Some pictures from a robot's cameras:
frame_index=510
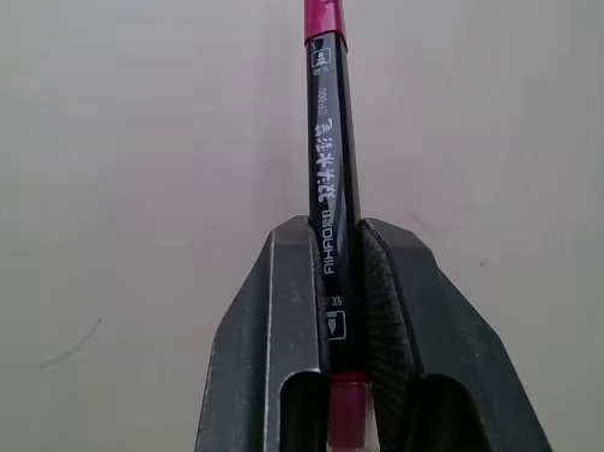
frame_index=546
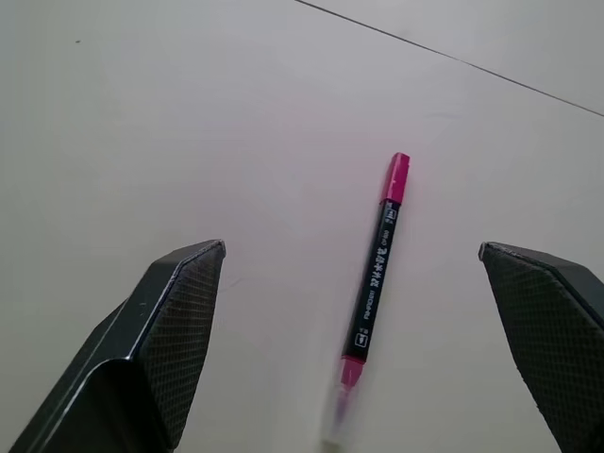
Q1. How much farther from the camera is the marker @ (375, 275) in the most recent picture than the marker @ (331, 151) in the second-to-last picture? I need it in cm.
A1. 9.2 centimeters

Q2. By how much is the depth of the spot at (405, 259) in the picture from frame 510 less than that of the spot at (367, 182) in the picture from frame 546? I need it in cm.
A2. 14.1 centimeters

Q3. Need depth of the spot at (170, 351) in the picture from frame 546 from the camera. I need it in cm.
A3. 6.7 centimeters

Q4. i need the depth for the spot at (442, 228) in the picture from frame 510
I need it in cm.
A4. 15.1 centimeters

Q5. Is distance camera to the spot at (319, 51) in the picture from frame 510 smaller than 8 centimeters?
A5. no

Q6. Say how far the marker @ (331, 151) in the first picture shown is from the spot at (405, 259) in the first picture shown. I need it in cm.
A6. 3.4 centimeters

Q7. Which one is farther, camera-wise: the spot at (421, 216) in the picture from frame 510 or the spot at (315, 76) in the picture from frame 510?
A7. the spot at (421, 216) in the picture from frame 510

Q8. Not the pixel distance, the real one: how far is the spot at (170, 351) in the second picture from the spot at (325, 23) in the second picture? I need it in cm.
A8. 26.2 centimeters

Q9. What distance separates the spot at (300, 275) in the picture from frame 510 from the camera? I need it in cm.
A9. 7.2 centimeters

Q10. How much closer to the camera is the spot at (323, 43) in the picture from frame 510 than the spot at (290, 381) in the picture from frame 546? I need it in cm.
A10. 5.8 centimeters

